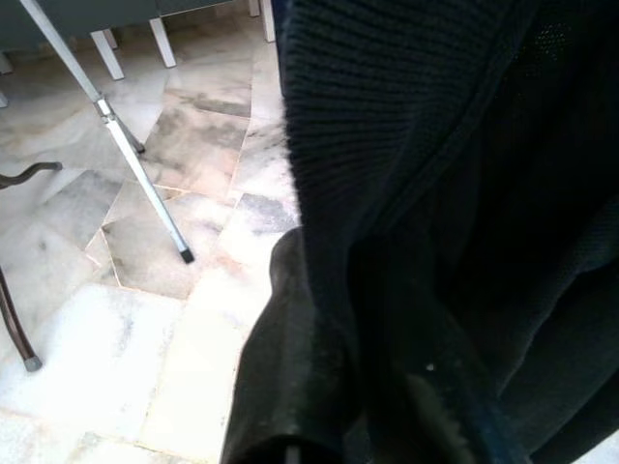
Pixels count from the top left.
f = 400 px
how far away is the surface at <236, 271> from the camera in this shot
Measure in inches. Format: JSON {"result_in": 35.6}
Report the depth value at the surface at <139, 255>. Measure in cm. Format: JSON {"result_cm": 93.7}
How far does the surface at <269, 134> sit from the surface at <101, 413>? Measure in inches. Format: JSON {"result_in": 32.1}
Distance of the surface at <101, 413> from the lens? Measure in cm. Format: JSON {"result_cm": 73.8}
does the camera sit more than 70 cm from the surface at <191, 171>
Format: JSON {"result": true}
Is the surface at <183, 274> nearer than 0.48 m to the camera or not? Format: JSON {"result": false}
